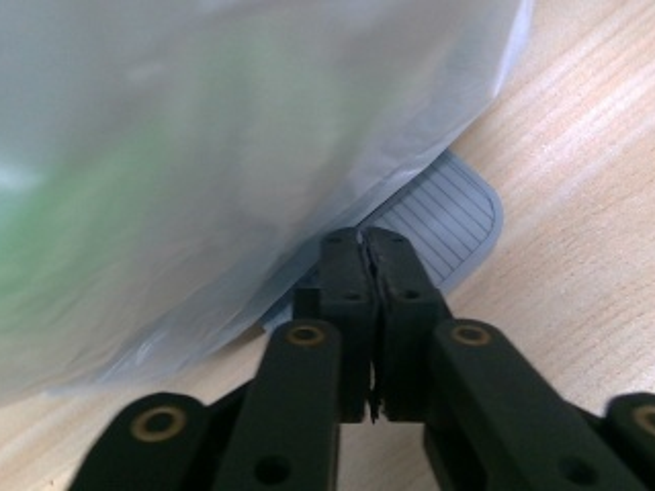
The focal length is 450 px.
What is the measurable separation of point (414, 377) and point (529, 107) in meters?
0.102

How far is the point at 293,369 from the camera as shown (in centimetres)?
6.0

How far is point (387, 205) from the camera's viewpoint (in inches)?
4.88

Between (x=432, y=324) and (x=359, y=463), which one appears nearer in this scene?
(x=432, y=324)

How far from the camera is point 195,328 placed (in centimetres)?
10.2

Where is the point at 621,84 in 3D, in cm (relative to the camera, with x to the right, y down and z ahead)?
(8.9, -4.9, 13.4)

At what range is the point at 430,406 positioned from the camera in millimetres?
74

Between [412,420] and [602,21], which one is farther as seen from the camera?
[602,21]

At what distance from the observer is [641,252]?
0.372 ft

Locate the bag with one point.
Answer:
(146, 154)

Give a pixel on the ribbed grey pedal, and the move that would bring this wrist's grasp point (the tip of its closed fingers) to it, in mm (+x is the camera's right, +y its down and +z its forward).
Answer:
(445, 217), offset (23, -15, 8)

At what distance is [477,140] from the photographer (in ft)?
0.455

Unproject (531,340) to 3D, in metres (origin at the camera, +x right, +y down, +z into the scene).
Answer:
(0.051, 0.024, 0.112)

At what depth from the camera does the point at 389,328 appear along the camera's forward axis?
0.245 ft

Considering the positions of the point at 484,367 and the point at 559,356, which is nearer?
the point at 484,367

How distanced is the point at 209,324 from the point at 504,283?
0.077 m

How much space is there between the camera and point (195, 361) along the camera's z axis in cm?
11.9

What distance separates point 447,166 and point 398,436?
7.5 cm

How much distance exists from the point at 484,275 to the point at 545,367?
0.090 feet
